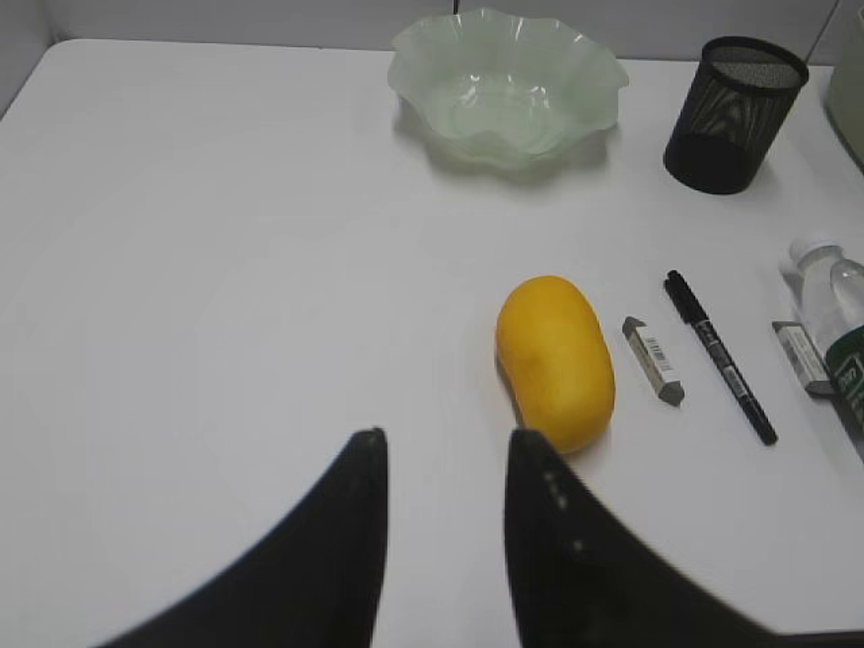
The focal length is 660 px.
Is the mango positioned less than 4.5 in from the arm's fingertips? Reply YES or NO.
NO

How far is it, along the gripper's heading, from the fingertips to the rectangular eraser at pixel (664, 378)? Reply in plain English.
It's 10.7 in.

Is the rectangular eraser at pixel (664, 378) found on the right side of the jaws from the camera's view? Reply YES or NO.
YES

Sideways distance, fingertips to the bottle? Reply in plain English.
10.3 in right to line up with the bottle.

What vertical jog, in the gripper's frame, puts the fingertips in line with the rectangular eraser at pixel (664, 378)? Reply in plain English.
It's 4.7 in down.

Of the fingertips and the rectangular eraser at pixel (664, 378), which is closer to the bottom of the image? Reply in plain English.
The fingertips are closer to the bottom edge than the rectangular eraser at pixel (664, 378).

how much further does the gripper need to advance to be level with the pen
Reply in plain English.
13.0 in or so.

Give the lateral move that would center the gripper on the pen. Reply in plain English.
It comes to 7.0 in right.

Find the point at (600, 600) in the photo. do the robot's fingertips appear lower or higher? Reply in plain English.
In the photo, the robot's fingertips appear higher than the point at (600, 600).

